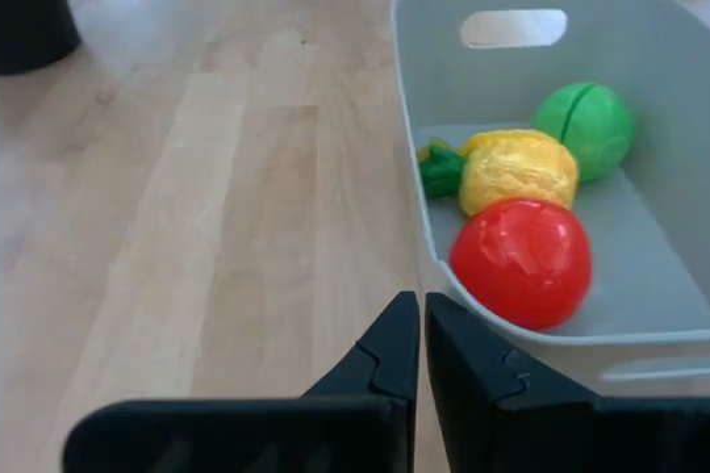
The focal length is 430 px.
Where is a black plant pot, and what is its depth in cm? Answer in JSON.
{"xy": [19, 32], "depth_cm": 29.3}
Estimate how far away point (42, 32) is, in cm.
30.4
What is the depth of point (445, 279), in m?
0.11
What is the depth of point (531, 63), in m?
0.25
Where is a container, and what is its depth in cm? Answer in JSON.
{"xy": [690, 313], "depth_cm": 18.1}
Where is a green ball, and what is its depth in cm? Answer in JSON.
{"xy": [583, 116], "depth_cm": 20.2}
